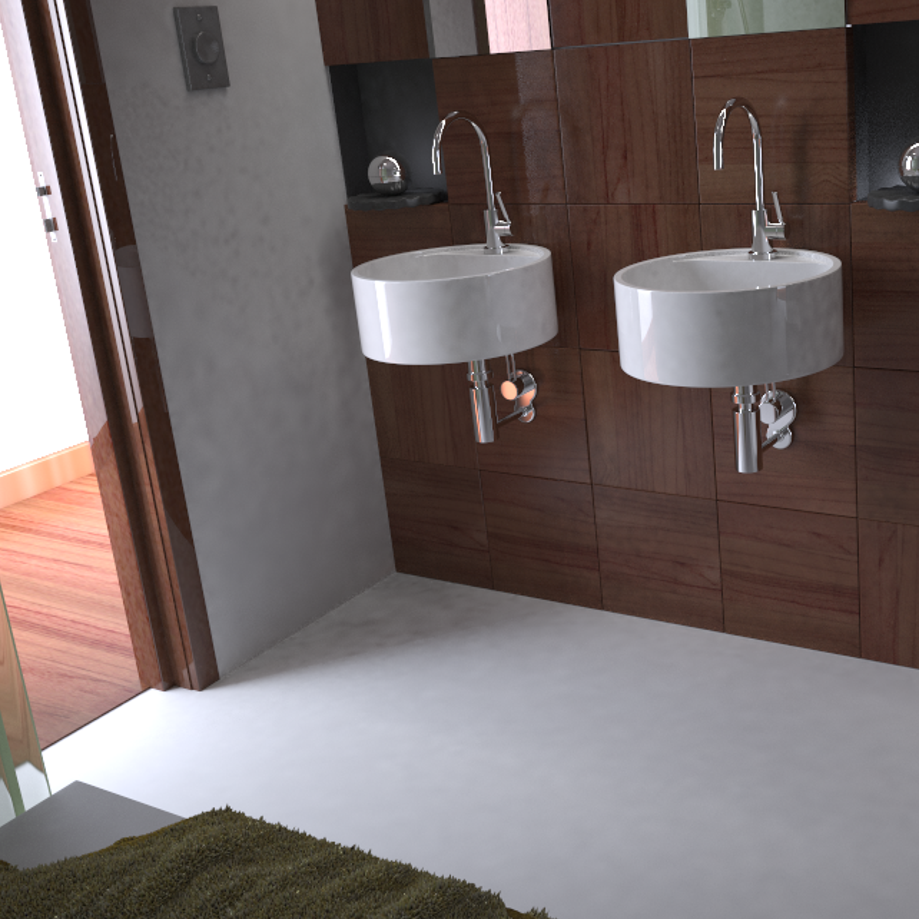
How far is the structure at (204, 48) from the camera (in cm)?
261.2
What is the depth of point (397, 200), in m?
2.925
